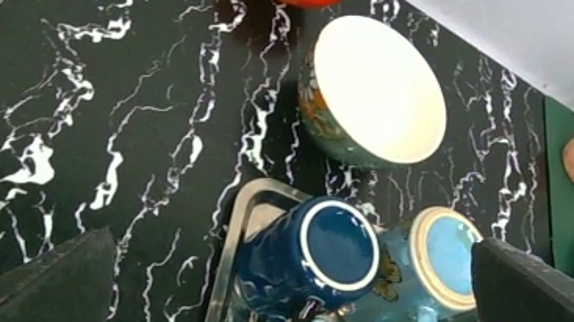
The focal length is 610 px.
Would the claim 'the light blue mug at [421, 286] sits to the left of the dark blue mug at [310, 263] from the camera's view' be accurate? no
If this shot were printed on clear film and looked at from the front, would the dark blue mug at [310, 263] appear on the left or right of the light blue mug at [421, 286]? left
